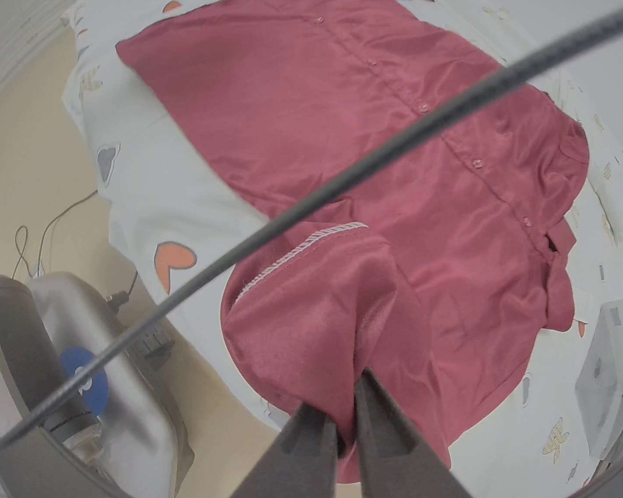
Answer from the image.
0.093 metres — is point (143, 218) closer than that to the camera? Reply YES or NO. NO.
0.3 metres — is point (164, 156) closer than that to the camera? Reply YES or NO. YES.
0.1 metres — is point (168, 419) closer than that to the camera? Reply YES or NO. NO.
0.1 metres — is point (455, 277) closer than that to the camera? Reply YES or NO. NO.
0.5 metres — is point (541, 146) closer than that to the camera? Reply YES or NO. YES.
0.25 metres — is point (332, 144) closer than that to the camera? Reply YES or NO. YES.
